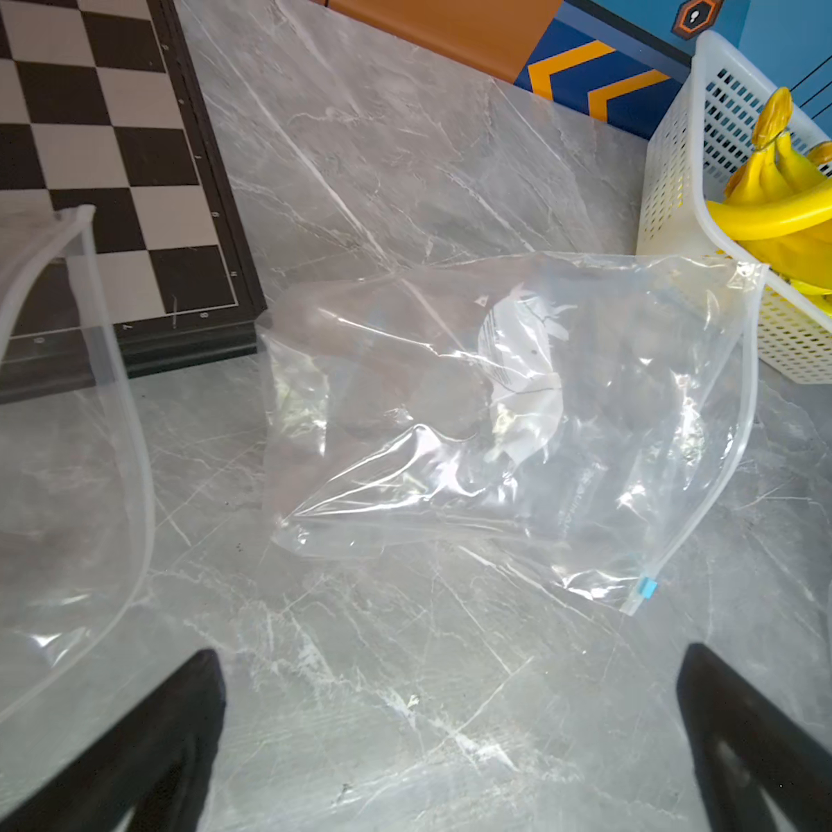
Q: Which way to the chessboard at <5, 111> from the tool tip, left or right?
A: left
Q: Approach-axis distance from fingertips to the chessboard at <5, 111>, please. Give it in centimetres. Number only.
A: 21
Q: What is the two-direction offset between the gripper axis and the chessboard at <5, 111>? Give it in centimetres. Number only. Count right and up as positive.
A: -23, 11
